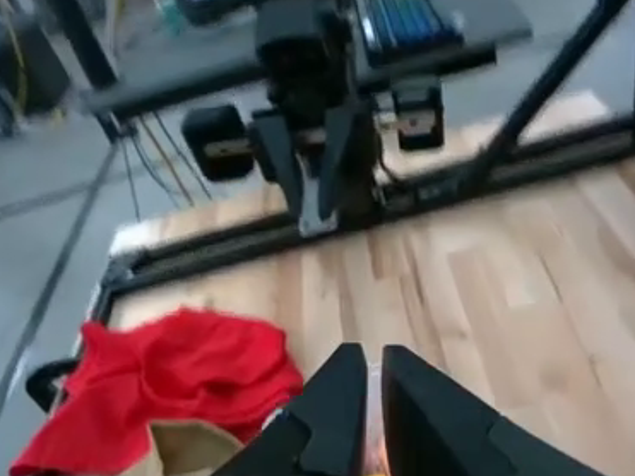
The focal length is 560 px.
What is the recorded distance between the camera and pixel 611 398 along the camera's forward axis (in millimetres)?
462

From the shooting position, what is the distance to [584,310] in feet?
1.77

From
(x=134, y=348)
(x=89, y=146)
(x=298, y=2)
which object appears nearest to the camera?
(x=298, y=2)

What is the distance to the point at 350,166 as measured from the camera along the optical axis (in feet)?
1.30

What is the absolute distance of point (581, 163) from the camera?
0.69 meters

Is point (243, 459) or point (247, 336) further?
point (247, 336)

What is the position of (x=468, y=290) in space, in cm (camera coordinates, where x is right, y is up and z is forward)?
(16.5, -5.8, 60.5)

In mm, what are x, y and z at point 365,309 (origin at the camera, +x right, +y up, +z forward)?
(54, -81, 623)

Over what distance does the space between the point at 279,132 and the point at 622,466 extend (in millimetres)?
365

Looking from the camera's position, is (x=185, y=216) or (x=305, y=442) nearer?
(x=305, y=442)

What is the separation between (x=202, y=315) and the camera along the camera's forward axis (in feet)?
2.06

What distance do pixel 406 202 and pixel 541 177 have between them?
0.17m

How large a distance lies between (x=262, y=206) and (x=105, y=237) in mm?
2059

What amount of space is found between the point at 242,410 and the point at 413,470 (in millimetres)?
490

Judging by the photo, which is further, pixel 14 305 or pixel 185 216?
pixel 14 305

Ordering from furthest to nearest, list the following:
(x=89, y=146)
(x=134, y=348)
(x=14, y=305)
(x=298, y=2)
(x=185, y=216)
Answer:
(x=89, y=146)
(x=14, y=305)
(x=185, y=216)
(x=134, y=348)
(x=298, y=2)

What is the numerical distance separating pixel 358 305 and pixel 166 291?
27.9cm

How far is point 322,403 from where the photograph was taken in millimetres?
76

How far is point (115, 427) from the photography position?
0.55 metres

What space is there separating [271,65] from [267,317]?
0.34 metres

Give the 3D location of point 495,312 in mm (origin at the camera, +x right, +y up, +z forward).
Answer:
(184, -77, 569)

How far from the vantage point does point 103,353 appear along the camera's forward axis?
1.981 feet

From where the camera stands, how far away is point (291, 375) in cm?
55.8
